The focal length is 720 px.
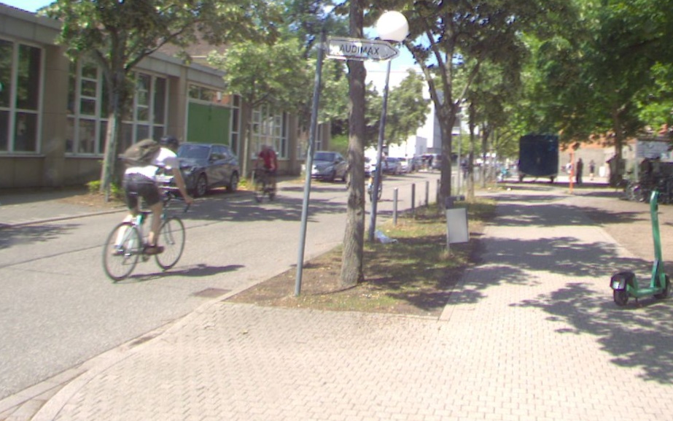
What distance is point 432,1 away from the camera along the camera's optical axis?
8.78 metres

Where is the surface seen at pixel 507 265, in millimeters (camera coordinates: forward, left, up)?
(10157, -2440, -755)

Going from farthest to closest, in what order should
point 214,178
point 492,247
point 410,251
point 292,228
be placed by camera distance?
1. point 214,178
2. point 292,228
3. point 492,247
4. point 410,251

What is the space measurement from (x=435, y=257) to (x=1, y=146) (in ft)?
47.5

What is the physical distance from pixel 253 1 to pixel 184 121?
39.7 ft

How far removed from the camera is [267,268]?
405 inches

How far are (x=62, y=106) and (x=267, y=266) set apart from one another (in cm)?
1381

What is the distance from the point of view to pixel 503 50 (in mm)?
17963

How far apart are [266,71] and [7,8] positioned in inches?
399

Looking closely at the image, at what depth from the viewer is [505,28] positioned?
15.8 metres

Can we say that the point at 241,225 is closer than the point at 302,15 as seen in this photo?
Yes

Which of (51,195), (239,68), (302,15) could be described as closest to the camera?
(51,195)

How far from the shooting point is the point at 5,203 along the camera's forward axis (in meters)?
17.4

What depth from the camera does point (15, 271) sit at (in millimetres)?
9138

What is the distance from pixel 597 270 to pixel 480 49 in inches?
384

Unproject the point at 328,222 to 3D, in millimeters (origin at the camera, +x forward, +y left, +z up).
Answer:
(16978, 172, -258)

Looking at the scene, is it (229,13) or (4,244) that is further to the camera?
(229,13)

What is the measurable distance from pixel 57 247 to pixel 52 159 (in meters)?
11.4

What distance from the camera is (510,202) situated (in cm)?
2542

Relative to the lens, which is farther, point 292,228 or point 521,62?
point 521,62

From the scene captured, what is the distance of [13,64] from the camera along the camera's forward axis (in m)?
20.1

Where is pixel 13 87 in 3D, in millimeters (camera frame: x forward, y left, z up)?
(20297, 8964, 3310)

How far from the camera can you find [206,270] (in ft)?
32.5
